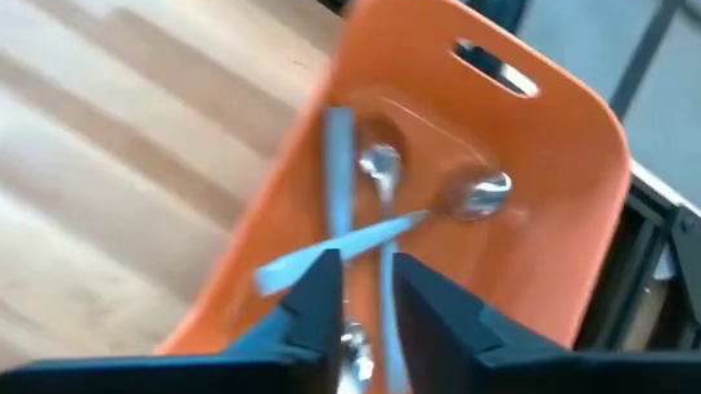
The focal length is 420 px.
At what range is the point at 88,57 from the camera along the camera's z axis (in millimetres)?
217

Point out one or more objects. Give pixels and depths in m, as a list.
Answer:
- orange bin (562, 133): 0.204 m

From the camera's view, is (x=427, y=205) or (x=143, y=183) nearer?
(x=143, y=183)

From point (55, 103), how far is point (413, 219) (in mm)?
202

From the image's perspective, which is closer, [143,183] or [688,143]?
[143,183]

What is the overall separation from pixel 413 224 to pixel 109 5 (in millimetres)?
208

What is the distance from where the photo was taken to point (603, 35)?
1389 mm

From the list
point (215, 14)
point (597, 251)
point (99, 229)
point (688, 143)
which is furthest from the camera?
point (688, 143)

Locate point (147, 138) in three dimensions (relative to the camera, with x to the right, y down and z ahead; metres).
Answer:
(-0.109, -0.031, 0.219)

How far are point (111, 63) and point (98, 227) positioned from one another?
8.8 centimetres

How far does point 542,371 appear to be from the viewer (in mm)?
44

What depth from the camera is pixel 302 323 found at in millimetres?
65

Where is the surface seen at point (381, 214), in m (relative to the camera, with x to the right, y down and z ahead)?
(0.018, 0.010, 0.241)

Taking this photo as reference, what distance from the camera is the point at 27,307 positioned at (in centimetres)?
19.7

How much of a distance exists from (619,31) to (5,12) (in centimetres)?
167.4

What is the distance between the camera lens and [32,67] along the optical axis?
21.0cm

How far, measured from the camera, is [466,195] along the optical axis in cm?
25.1

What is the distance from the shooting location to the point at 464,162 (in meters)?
0.26
